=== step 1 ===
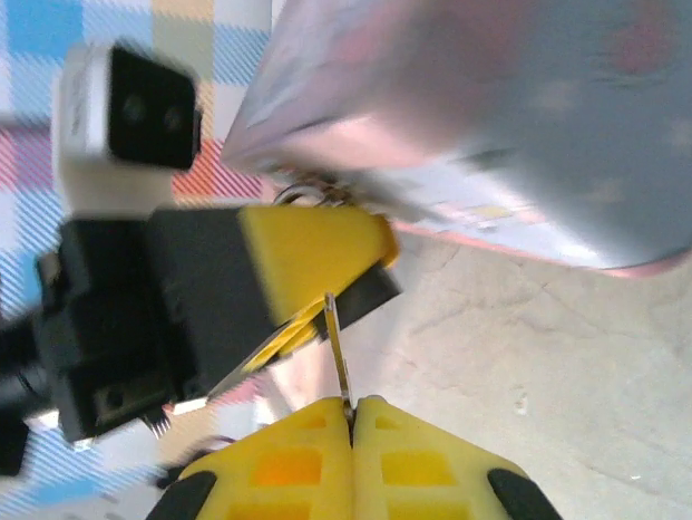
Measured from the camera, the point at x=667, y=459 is thirteen centimetres away.
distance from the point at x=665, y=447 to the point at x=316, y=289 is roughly twelve centimetres
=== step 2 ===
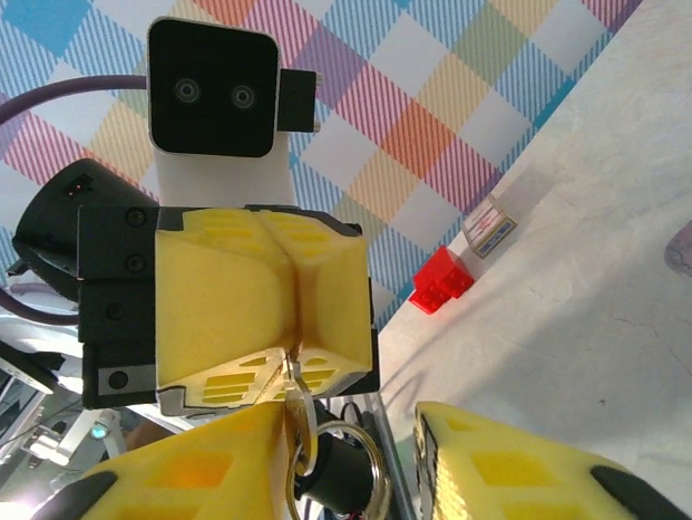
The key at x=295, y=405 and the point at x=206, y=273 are three centimetres apart.
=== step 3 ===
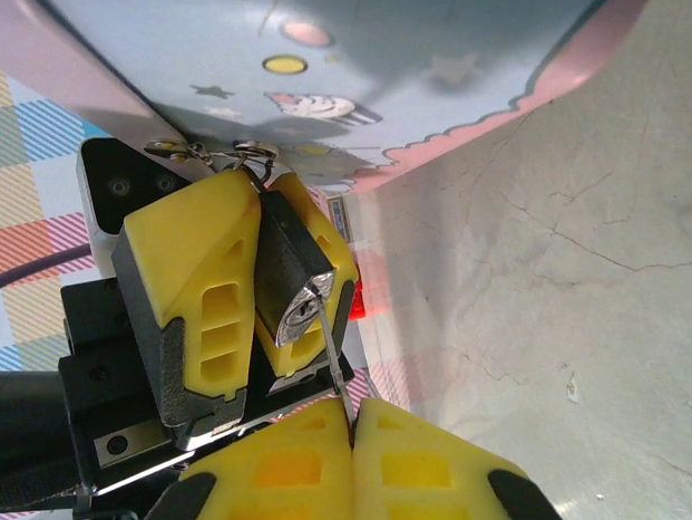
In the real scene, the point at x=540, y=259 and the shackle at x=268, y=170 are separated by nine centimetres, point to point.
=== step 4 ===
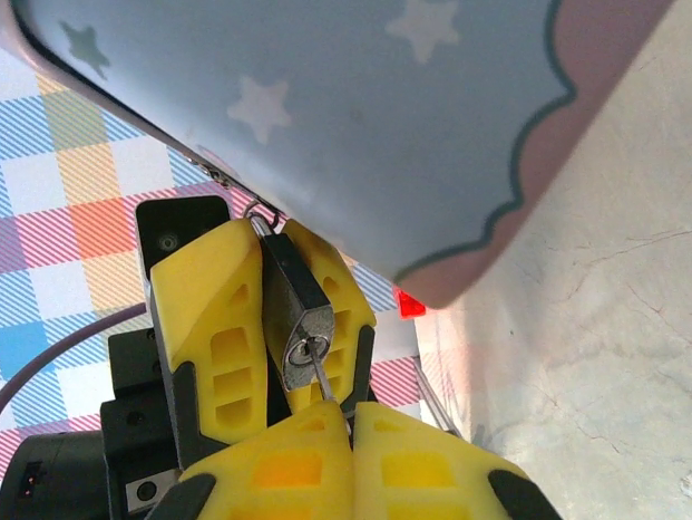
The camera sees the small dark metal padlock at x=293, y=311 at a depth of eleven centimetres.
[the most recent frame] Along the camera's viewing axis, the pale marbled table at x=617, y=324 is seventeen centimetres out.
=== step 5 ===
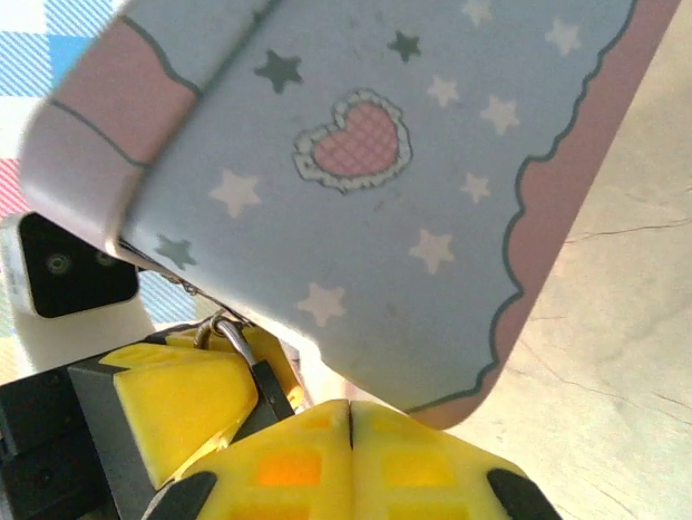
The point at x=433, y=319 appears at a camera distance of seven centimetres.
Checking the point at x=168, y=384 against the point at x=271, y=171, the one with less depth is the point at x=271, y=171.
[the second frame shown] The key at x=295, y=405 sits nine centimetres from the camera.
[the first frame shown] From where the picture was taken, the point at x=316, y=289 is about twelve centimetres away.
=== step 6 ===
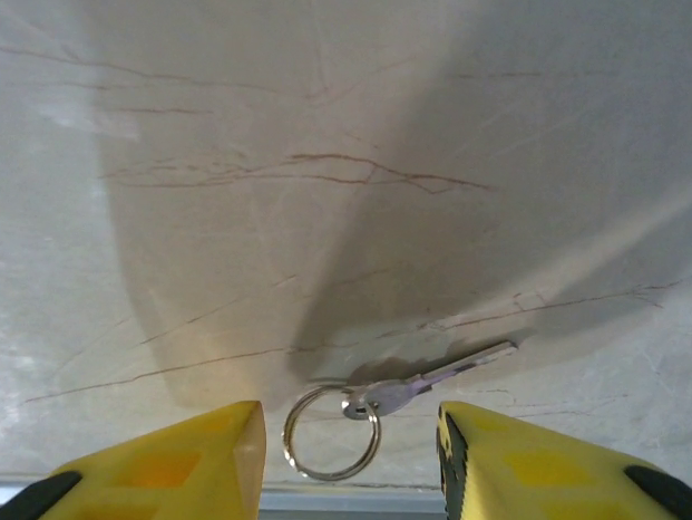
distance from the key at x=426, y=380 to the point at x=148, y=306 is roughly six centimetres
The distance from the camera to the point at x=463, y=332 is nine centimetres.
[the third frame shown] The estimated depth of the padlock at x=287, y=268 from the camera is ten centimetres.
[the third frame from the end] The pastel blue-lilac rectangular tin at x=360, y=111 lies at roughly seven centimetres from the camera.
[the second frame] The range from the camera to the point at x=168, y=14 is sixty centimetres.
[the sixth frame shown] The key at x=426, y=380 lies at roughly ten centimetres from the camera.
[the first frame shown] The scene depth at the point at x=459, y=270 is twenty-two centimetres.
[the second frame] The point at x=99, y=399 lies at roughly fourteen centimetres from the camera.
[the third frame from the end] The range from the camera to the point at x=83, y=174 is sixty-nine centimetres.
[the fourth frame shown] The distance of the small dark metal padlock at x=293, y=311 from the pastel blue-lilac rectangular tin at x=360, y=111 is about five centimetres.
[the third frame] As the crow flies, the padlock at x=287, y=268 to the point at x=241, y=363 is four centimetres.
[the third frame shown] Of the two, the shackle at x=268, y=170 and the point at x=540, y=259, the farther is the point at x=540, y=259.
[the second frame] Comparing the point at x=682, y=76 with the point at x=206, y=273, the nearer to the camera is the point at x=206, y=273.
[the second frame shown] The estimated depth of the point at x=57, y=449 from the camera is seventy-nine centimetres.
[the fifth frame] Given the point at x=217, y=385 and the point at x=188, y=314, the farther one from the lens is the point at x=188, y=314.
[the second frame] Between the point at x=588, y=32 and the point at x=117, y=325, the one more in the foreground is the point at x=117, y=325.
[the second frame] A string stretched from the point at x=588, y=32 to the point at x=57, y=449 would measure one hundred fourteen centimetres.
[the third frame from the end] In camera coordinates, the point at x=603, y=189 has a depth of seventeen centimetres.
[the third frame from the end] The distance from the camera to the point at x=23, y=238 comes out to seventy centimetres.
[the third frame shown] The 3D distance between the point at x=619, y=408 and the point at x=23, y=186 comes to seventy-nine centimetres.
